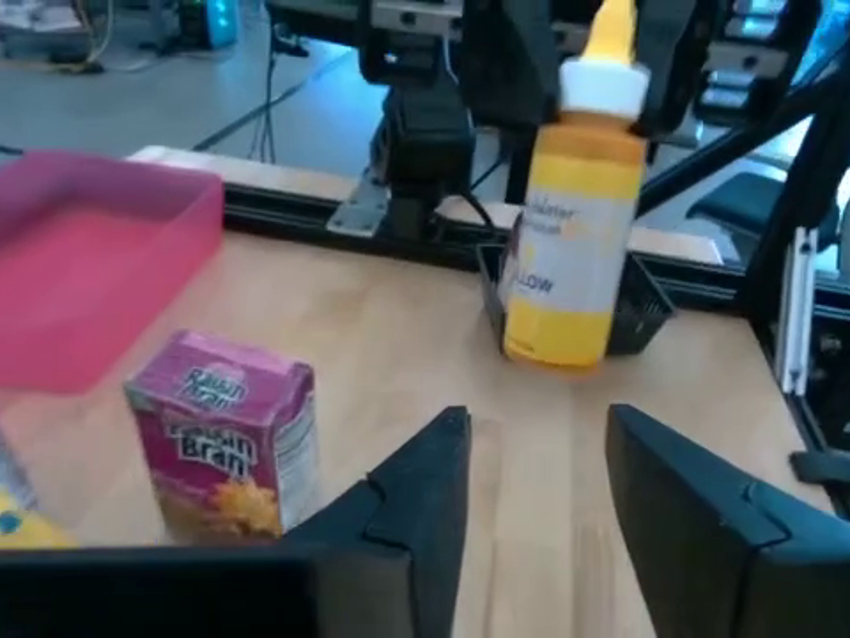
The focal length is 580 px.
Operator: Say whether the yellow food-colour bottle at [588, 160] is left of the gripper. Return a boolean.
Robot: false
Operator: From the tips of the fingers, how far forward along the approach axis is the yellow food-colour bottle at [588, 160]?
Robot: About 8.2 cm, forward only.
